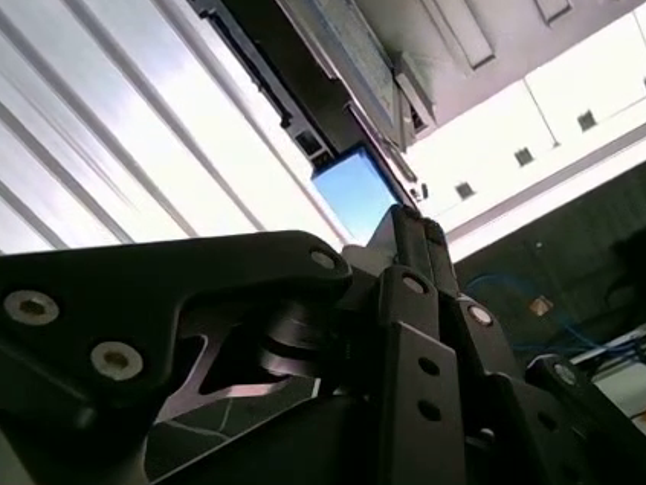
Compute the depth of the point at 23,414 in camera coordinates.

7.4cm.

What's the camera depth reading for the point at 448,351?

9.8cm.

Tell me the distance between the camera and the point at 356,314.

11.4cm.

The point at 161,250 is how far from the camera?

9.8cm.

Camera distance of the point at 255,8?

17.9cm.

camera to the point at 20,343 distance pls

7.2cm.

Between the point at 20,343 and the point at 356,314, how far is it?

5.9cm.

